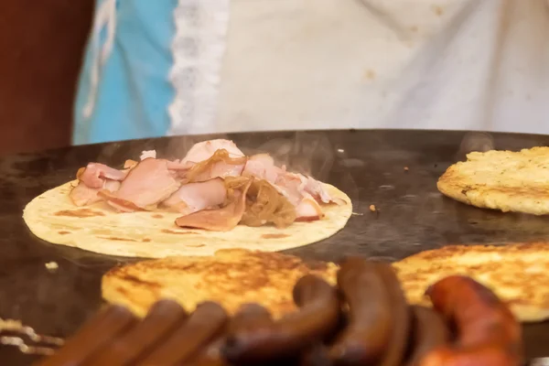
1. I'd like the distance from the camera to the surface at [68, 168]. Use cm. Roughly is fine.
About 96 centimeters from the camera.
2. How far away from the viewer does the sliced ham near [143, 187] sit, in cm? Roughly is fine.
Maybe 85 centimeters.
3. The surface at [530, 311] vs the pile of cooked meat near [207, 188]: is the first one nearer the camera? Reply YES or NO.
YES.
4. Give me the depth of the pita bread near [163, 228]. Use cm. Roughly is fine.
About 80 centimeters.
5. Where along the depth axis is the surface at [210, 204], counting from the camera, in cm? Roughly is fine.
That's 83 centimeters.
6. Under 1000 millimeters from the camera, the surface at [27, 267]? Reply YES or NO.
YES.
